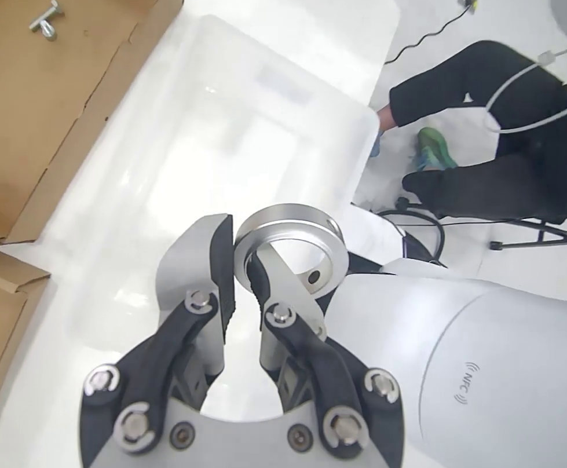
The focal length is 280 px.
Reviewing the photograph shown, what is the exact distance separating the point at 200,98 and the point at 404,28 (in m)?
1.475

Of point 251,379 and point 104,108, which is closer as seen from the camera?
point 104,108

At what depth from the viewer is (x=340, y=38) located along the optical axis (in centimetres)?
38.2

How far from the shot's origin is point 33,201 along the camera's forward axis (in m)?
0.208

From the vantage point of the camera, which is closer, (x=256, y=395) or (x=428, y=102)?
(x=256, y=395)

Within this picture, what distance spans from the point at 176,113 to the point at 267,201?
149 mm

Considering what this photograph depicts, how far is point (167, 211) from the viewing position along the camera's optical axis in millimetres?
304

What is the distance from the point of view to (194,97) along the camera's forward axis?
0.313m

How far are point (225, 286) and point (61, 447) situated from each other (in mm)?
356

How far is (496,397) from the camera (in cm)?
23.6

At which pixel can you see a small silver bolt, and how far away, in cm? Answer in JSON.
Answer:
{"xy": [44, 19], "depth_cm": 24.5}

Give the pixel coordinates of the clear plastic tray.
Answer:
(284,108)

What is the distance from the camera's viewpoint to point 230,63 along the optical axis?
286 millimetres

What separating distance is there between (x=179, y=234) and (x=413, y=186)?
3.333 feet

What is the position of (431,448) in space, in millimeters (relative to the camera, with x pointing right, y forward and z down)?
(155, 290, 223)

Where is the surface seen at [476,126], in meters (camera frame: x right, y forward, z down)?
(0.998, 1.553, -0.557)

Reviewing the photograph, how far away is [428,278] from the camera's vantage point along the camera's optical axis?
0.363 m

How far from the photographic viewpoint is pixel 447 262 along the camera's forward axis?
149.6 cm
